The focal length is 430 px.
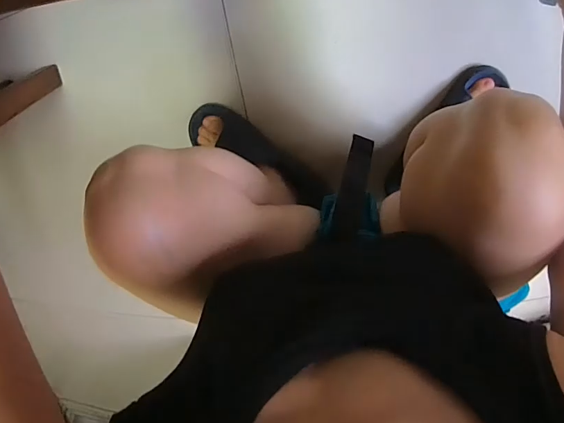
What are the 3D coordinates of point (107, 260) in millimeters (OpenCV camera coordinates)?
(-138, 42, 317)

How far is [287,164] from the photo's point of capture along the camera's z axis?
2.355 ft

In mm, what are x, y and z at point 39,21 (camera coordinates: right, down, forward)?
(-493, -360, 690)

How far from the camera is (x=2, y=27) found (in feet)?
2.313

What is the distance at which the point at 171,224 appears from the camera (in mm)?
328

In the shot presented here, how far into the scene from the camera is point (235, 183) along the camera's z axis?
413mm

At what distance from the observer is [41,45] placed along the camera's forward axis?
0.704m

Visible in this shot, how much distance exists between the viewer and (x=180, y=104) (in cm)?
69.7

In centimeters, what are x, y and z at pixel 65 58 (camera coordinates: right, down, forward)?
(-42.0, -28.0, 70.4)

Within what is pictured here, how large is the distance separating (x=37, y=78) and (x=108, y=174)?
511 mm

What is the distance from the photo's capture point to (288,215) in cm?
46.8

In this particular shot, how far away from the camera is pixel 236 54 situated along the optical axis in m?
0.642

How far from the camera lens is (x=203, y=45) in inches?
25.37
